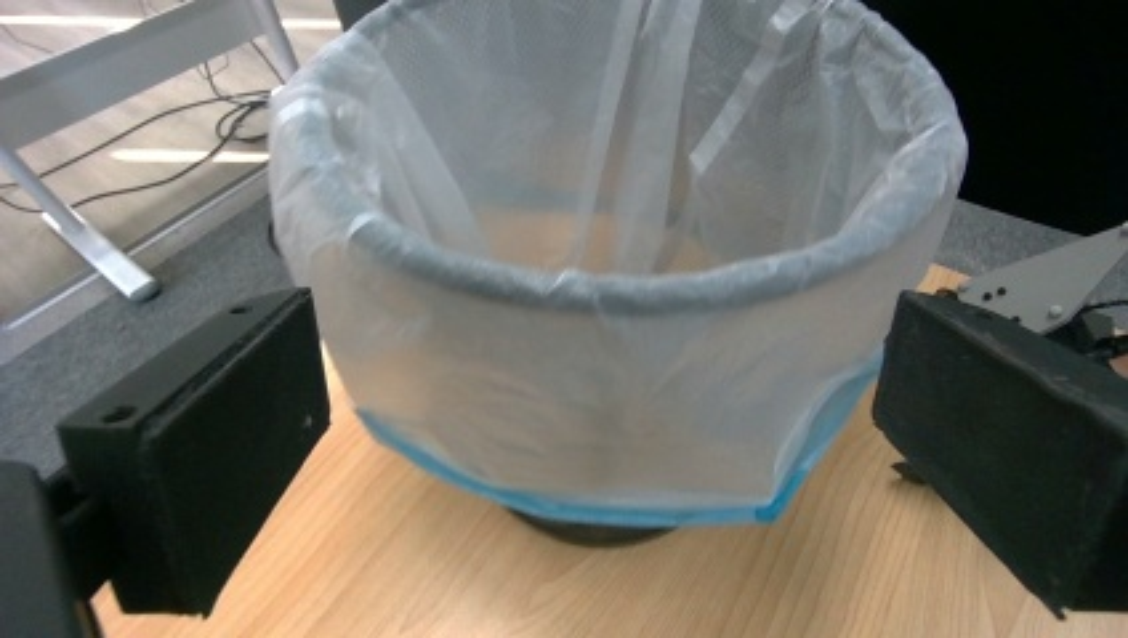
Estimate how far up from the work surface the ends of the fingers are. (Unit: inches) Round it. The tips are 11 inches up.
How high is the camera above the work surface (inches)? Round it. The camera is at 15 inches.
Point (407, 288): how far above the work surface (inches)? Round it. It's 10 inches up.
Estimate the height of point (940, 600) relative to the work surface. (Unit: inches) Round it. Its height is 0 inches.
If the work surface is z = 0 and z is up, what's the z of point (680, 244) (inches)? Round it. It's 5 inches up.
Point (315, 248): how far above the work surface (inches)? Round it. Its height is 10 inches.
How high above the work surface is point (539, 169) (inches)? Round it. Its height is 7 inches.
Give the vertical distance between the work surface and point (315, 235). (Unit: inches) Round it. It's 10 inches up.
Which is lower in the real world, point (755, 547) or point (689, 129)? It's point (755, 547).
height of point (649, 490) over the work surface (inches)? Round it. It's 6 inches up.
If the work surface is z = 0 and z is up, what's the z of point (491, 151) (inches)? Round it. Its height is 8 inches.
